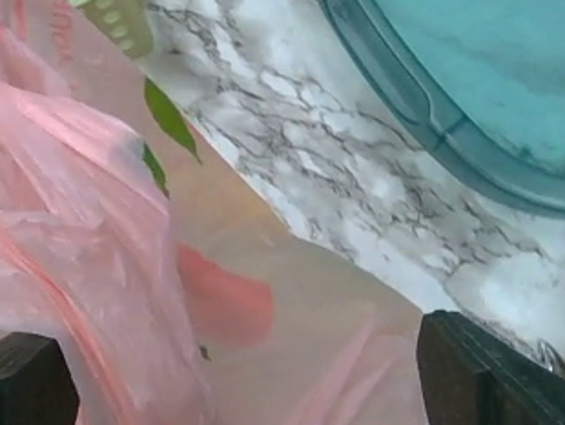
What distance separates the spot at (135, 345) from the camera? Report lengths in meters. ~0.151m.
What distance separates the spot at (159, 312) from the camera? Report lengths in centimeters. ~15.9cm.
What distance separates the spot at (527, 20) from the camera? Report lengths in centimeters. ~41.0cm.
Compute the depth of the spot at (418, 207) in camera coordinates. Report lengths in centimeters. ~38.5cm.
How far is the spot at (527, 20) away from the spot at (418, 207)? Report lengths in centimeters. ~12.8cm.
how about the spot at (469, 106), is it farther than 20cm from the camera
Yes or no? Yes.
